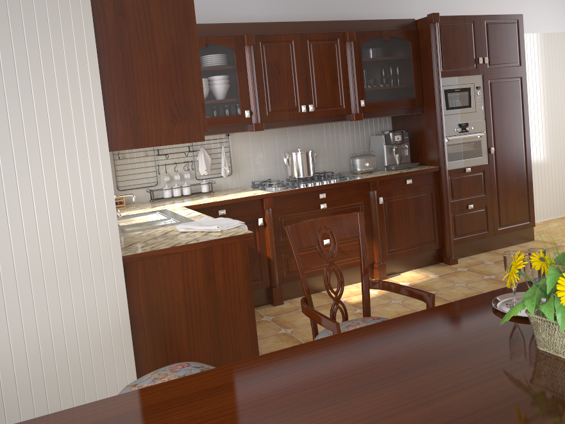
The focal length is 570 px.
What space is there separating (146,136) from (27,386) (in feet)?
3.48

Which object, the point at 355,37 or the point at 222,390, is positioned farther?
the point at 355,37

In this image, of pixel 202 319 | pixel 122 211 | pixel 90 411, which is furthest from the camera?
pixel 122 211

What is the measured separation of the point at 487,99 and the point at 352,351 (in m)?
4.00

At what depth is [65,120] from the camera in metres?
2.09

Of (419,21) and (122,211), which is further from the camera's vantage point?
(419,21)

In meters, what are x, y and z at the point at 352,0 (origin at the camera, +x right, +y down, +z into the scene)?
(0.61, -1.84, 4.83)

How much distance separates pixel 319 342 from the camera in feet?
4.77

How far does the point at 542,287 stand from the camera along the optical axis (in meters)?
1.30

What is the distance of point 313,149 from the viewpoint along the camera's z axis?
15.8 feet

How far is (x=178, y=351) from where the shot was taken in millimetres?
2556

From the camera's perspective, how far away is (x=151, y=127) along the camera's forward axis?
95.0 inches

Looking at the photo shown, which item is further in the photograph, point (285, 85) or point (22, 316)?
point (285, 85)

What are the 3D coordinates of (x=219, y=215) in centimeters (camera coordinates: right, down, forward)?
(-43, 2, 388)

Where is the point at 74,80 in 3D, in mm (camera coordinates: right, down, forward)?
(-799, -504, 2126)

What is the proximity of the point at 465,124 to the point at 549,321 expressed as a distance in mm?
3776

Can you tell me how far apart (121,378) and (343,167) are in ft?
10.0

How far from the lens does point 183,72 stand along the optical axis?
8.03ft

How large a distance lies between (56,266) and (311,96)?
263cm

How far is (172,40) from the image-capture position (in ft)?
7.91

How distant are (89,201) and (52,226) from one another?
7.3 inches

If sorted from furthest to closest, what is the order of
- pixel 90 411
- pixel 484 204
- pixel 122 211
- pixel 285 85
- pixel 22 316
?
pixel 484 204
pixel 285 85
pixel 122 211
pixel 22 316
pixel 90 411

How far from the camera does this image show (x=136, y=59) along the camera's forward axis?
2.35m
